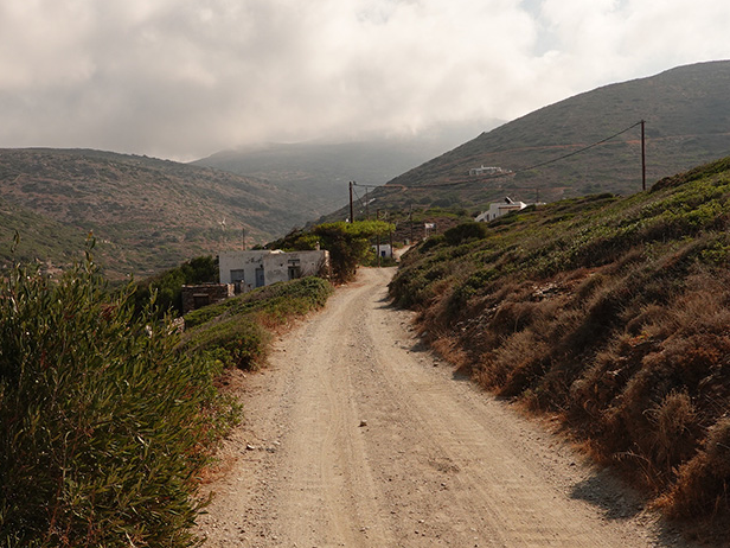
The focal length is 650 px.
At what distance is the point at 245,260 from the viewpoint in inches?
2087

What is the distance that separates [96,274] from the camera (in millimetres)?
5926

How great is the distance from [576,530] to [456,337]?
447 inches

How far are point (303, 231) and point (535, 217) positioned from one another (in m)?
23.1

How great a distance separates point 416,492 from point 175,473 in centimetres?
372

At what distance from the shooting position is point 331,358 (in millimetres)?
17765

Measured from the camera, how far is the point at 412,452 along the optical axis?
9.86 metres

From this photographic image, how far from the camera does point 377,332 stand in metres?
22.5

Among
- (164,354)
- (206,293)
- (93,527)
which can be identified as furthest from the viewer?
(206,293)

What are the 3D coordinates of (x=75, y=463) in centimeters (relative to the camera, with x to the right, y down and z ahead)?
(-221, 144, 469)

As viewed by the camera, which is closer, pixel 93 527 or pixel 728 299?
pixel 93 527

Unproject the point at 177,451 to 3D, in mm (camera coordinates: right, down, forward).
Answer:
(-1772, 1672, 5862)

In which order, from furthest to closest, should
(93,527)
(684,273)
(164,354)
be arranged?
1. (684,273)
2. (164,354)
3. (93,527)

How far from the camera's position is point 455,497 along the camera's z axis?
26.5 ft

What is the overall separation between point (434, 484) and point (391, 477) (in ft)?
2.04

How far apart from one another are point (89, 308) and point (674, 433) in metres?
6.78

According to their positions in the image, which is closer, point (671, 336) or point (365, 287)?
point (671, 336)

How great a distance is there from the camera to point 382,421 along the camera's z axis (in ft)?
38.0

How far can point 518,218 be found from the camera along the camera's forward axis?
60316mm

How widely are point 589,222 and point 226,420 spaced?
19.9m

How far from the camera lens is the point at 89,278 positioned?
228 inches

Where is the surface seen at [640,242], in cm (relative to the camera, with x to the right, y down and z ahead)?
(694, -72, 1724)
